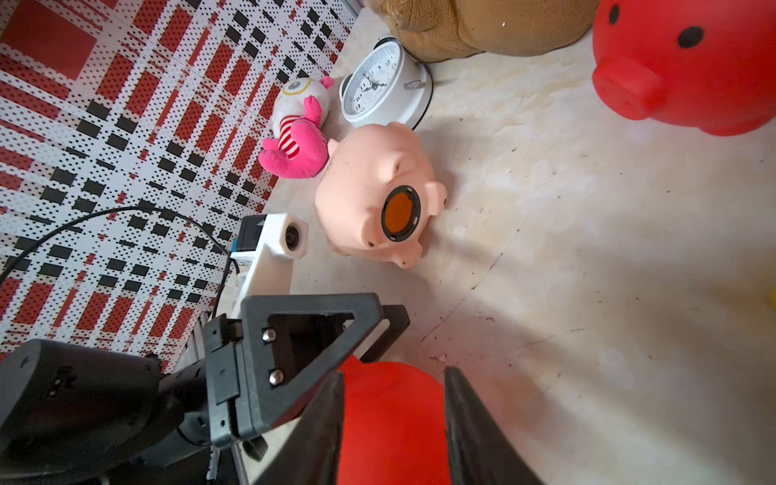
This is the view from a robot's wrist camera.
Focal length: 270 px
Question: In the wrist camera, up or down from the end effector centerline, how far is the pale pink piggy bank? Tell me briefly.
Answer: 0.9 in up in the wrist view.

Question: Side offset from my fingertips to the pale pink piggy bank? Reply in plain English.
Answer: Roughly 0.4 in to the left for the pale pink piggy bank.

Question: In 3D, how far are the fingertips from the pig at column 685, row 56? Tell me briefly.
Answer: Estimated at 7.0 in.

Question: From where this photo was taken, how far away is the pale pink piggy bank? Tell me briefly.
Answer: 8.2 in.

